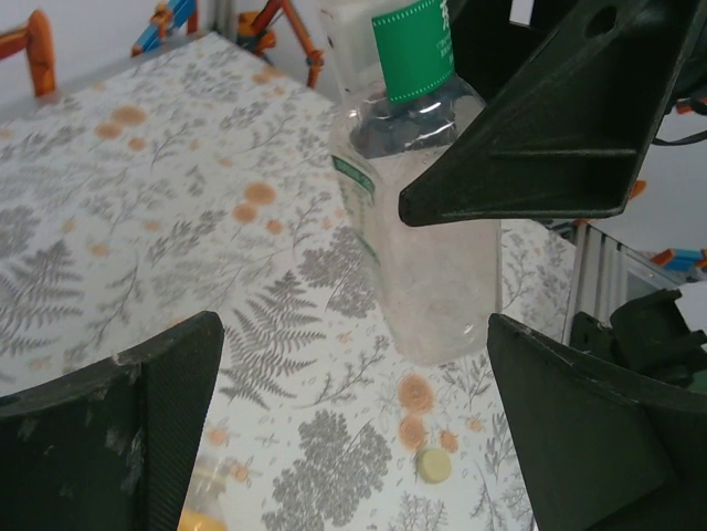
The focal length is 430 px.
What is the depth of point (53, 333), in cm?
37.6
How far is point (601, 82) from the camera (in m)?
0.136
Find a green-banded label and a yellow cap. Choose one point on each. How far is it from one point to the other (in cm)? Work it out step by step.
Green-banded label: at (413, 35), depth: about 12.9 cm
Yellow cap: at (433, 461), depth: about 40.4 cm
Offset in the image plane: about 25.9 cm
Depth offset = 40.4 - 12.9 = 27.5 cm
Total distance = sqrt(offset in the image plane^2 + depth offset^2) = sqrt(25.9^2 + 27.5^2) = 37.8 cm
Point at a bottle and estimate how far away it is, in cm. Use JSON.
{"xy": [405, 107], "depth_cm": 14.3}
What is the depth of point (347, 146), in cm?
16.7
